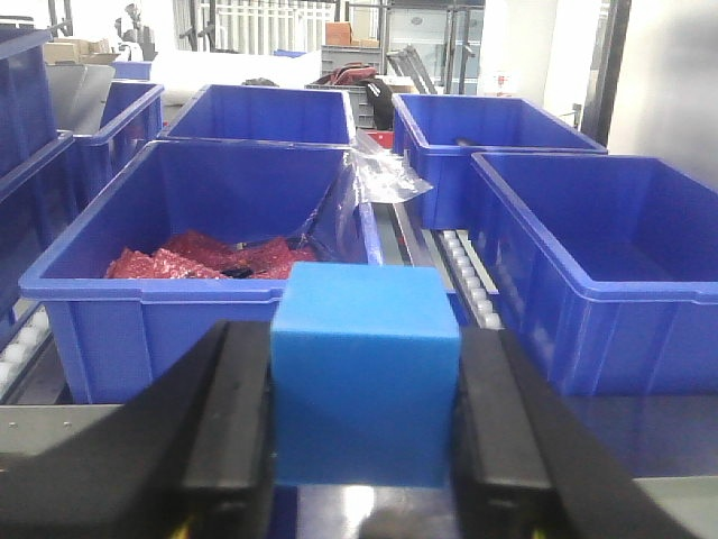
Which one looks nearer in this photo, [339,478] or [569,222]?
[339,478]

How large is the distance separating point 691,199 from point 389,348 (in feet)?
3.12

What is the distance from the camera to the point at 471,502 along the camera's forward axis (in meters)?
0.08

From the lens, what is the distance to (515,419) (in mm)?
84

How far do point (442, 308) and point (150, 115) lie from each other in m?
1.20

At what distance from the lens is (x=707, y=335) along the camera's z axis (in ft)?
1.97

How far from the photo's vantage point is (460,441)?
0.292ft

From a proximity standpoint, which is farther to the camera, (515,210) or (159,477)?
(515,210)

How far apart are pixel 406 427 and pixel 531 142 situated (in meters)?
1.30

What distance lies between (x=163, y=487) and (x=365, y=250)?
0.56m

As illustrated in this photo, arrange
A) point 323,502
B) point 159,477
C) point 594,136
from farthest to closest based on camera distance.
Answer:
point 594,136
point 323,502
point 159,477

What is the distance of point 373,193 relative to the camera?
75.7cm

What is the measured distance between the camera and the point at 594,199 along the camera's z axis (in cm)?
98.7

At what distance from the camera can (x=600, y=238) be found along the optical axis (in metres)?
1.02

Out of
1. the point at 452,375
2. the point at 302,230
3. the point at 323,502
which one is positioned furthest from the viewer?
the point at 302,230

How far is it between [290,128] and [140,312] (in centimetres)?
90.1

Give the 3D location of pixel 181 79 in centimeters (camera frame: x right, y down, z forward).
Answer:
(-78.4, -80.8, 270.2)

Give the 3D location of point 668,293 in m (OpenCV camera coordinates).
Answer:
(0.326, 0.047, 0.565)

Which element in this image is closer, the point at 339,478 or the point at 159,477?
the point at 159,477

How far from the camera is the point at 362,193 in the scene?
75.5 centimetres

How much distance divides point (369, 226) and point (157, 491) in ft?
2.00

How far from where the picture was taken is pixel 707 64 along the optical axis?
1078 mm

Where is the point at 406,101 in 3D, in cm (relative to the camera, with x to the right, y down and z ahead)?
(15.4, -35.6, 136.8)
